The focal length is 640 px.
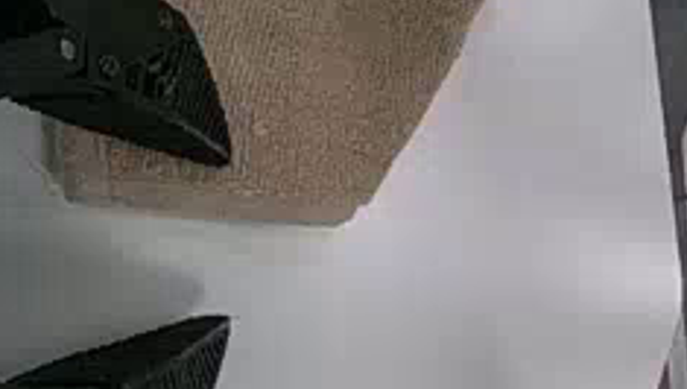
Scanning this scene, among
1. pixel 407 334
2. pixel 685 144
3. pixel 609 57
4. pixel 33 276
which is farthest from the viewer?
pixel 685 144

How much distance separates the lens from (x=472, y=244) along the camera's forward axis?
0.34 m

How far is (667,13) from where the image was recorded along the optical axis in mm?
3684

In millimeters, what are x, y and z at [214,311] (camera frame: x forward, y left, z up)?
(220, 42, -40)

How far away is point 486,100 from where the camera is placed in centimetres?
34.6

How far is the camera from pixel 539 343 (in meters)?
0.42

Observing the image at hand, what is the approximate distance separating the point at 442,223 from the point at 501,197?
0.06m

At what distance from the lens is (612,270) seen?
1.749 ft

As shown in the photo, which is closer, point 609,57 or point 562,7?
point 562,7

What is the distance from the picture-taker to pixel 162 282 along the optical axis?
206 millimetres

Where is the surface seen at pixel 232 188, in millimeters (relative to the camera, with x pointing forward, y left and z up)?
(220, 35, 2)

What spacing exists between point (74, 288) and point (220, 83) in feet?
0.24

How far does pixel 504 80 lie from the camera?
1.185 ft

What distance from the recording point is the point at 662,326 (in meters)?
0.69

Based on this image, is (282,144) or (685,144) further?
(685,144)

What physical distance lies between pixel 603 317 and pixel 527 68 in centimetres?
25.8

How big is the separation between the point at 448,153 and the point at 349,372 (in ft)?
0.40

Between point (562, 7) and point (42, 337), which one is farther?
point (562, 7)

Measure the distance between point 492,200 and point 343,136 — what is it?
14.9cm

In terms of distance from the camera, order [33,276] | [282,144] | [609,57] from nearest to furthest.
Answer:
[33,276] < [282,144] < [609,57]

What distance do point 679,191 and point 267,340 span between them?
453.0 centimetres

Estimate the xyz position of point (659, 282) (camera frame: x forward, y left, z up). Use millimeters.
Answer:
(658, -353, -97)

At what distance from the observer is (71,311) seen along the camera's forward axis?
0.615 ft
